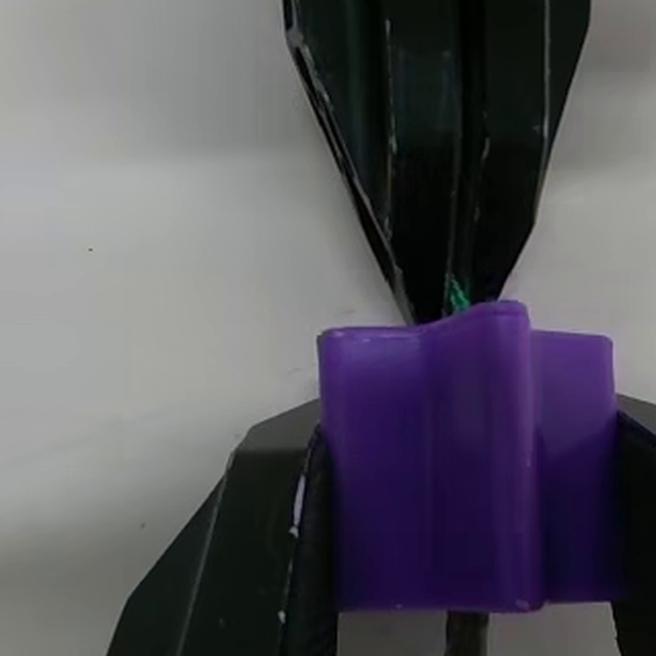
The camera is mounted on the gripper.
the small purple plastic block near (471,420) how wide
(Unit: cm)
3
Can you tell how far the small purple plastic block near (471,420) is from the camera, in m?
0.08
